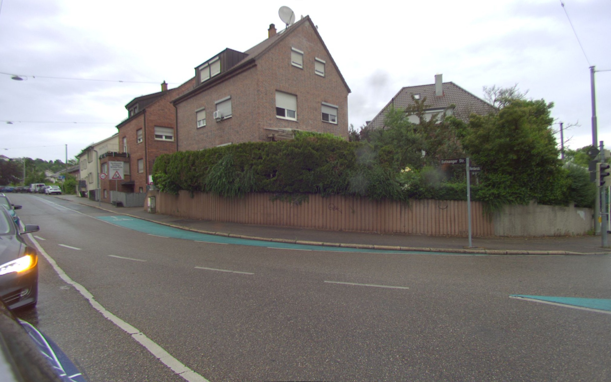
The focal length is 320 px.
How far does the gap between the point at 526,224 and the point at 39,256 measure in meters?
18.7

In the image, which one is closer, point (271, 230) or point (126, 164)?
point (271, 230)

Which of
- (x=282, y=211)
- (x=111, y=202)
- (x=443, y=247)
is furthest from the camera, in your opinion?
(x=111, y=202)

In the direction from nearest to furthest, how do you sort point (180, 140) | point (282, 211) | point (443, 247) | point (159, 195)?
point (443, 247) → point (282, 211) → point (159, 195) → point (180, 140)

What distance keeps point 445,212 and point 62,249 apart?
46.8ft

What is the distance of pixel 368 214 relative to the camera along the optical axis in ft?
47.0

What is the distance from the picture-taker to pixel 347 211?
1446 centimetres

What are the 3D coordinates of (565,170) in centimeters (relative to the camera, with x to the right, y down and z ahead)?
(1212, -87, 1456)

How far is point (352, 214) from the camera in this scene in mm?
14432

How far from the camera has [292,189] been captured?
14831 mm

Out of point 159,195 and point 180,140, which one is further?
point 180,140

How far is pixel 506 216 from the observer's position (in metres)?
14.4

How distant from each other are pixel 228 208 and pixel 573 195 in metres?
17.3

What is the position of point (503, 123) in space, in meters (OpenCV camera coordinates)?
(8.45, -2.69, 13.24)

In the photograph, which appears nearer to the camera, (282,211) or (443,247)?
(443,247)

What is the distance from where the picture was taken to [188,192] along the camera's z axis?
1863 cm

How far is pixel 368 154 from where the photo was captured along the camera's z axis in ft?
45.9

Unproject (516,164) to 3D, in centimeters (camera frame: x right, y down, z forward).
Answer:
(951, -111, 1399)

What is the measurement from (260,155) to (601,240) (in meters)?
16.0

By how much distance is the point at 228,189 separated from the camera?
627 inches

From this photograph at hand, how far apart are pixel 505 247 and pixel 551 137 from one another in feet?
22.2

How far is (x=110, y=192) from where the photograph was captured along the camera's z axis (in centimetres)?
3205

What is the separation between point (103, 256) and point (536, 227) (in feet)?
56.8
